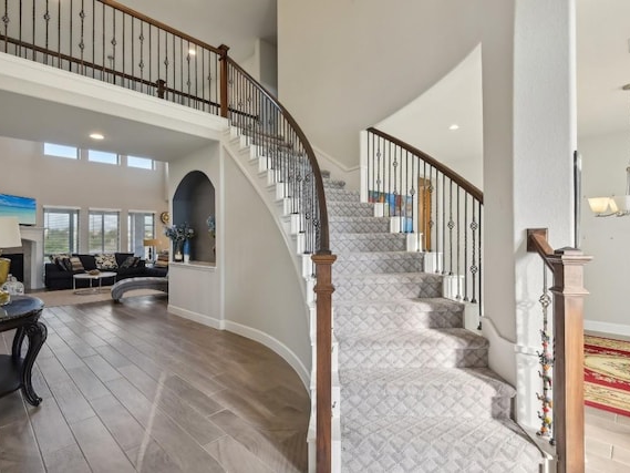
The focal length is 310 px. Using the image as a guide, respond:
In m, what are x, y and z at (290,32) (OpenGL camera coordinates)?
(-0.42, 3.44, -5.30)

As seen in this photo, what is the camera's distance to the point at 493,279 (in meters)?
2.36

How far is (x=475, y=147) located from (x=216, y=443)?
5445 mm

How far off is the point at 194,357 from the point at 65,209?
875cm

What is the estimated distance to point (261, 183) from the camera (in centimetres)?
366

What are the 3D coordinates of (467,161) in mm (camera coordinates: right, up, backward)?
(2888, 1430, -6063)

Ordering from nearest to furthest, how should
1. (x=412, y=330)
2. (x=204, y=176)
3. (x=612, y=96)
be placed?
1. (x=412, y=330)
2. (x=612, y=96)
3. (x=204, y=176)

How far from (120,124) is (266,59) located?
4.21 metres

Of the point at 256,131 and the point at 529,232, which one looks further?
the point at 256,131

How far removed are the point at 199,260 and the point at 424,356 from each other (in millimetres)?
4271

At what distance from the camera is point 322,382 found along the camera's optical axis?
1.72 metres

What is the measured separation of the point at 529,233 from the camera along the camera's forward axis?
2.09 m

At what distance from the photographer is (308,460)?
1.81 metres

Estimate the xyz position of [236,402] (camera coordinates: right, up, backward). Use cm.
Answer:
(-61, -128, -240)

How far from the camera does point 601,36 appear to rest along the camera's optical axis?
275cm

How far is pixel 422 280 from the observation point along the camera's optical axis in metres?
2.98

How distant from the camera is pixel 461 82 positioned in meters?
3.08

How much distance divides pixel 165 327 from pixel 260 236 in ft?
6.81

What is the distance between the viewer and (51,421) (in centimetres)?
211

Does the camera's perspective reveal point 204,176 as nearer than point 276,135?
No

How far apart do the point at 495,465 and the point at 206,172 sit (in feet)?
14.9

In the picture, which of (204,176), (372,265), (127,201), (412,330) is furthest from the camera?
(127,201)
